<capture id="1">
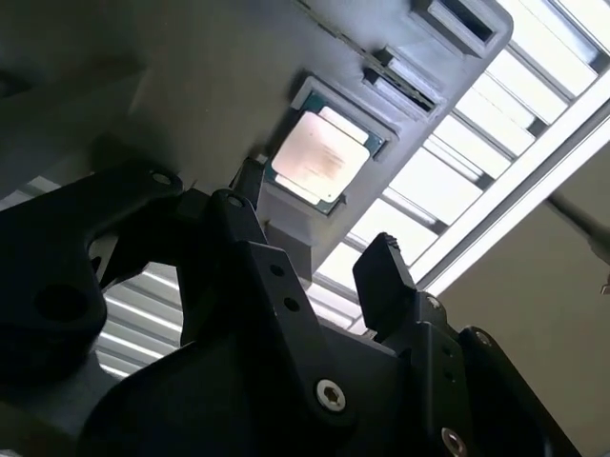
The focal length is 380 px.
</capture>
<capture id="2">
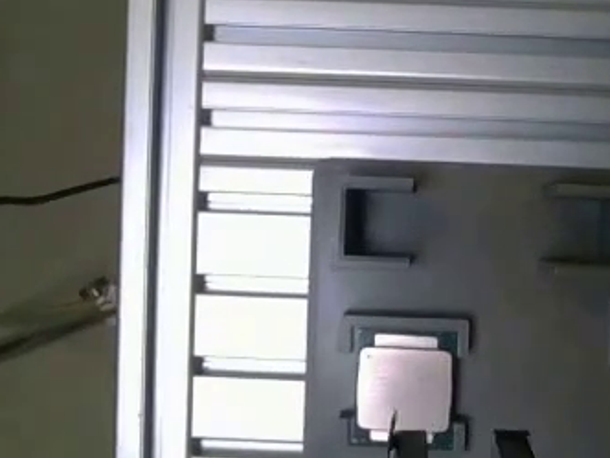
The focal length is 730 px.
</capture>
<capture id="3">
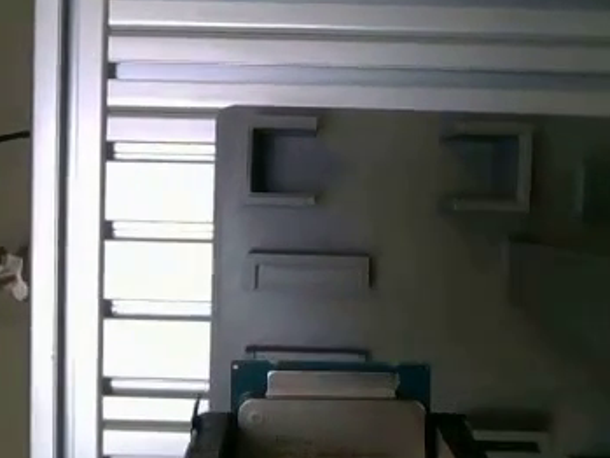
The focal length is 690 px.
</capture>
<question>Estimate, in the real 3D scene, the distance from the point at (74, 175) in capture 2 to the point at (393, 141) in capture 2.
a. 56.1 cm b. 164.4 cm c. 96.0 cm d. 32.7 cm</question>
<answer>c.</answer>
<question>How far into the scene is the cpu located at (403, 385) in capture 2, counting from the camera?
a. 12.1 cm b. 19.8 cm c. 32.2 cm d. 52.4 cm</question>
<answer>c.</answer>
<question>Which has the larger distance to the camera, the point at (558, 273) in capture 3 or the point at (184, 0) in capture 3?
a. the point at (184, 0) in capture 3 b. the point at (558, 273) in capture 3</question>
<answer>a.</answer>
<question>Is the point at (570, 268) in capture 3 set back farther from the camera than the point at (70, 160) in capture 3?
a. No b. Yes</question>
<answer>a.</answer>
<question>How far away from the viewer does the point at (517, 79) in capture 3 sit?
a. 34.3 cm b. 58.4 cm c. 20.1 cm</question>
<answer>a.</answer>
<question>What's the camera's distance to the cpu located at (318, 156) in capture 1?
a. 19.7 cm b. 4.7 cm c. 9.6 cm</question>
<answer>a.</answer>
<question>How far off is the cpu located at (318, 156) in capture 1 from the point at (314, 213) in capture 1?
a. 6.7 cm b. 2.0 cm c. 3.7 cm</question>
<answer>c.</answer>
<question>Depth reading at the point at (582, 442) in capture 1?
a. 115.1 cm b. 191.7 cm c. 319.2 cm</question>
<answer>b.</answer>
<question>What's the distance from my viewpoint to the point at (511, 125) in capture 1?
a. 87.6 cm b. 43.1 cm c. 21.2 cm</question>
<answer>c.</answer>
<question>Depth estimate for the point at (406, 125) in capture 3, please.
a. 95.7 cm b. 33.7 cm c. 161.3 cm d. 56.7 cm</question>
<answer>b.</answer>
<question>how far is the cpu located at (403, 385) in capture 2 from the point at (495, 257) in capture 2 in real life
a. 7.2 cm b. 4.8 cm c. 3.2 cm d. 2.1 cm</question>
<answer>a.</answer>
